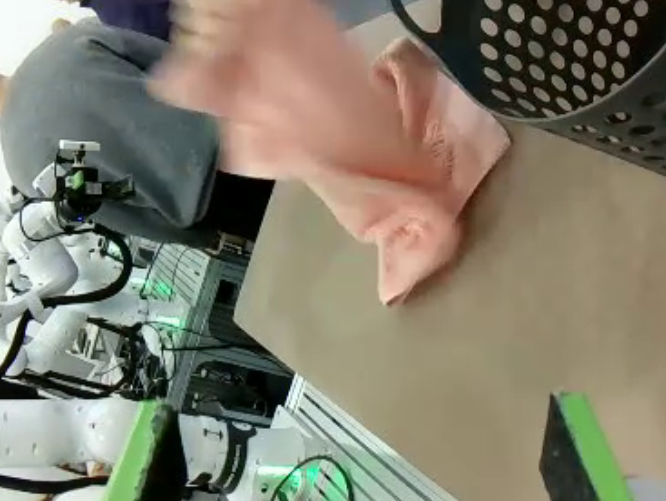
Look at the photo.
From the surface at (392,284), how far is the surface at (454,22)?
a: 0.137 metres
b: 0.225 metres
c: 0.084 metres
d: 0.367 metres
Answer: d: 0.367 metres
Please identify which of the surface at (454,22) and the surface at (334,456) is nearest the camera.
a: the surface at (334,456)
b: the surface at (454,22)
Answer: b: the surface at (454,22)
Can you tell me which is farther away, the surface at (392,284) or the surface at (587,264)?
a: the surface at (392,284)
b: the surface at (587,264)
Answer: a: the surface at (392,284)
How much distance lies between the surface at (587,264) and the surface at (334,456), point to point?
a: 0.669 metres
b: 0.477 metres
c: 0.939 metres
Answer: a: 0.669 metres
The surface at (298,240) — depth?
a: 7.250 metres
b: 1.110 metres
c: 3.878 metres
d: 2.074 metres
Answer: b: 1.110 metres
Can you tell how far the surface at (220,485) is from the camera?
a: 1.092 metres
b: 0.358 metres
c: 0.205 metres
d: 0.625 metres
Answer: a: 1.092 metres
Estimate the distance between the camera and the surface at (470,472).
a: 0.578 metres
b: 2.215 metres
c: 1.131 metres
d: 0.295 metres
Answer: a: 0.578 metres
